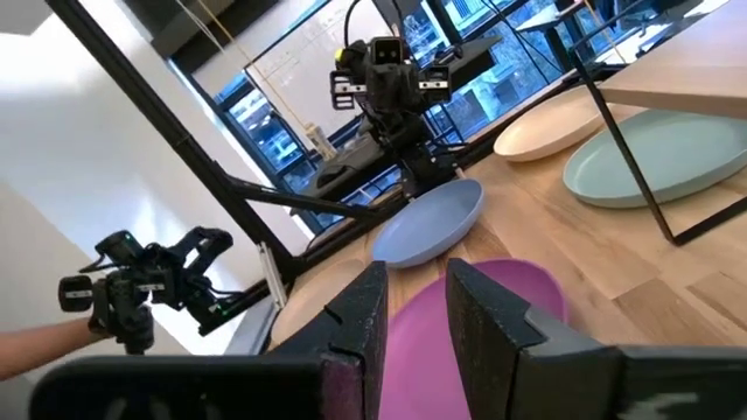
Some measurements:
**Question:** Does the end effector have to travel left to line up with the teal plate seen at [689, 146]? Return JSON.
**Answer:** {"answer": false}

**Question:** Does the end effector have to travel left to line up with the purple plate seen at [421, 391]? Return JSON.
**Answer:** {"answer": false}

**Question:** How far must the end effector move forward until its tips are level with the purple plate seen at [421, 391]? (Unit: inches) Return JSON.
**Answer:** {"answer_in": 6.4}

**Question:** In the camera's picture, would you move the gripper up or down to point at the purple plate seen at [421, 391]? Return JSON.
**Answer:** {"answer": "down"}

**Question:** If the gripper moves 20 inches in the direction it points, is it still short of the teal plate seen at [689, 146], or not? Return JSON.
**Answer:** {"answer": false}

